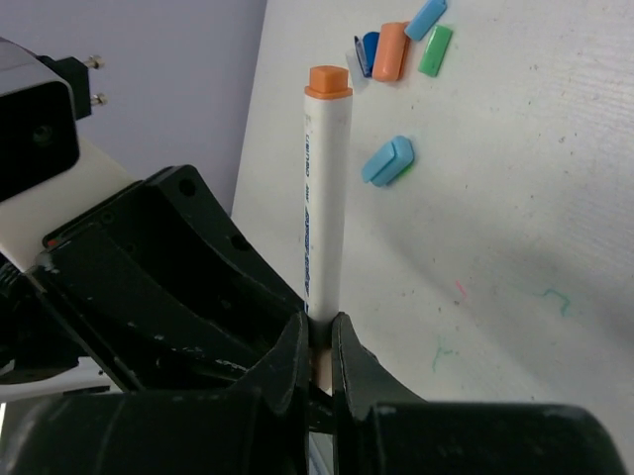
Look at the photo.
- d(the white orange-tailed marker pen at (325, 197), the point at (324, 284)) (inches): 1.2
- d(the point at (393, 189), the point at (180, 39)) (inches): 17.5
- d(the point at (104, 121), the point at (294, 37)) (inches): 12.3
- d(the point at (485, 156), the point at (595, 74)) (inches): 2.6
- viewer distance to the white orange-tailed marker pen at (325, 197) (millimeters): 112
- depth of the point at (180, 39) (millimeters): 557
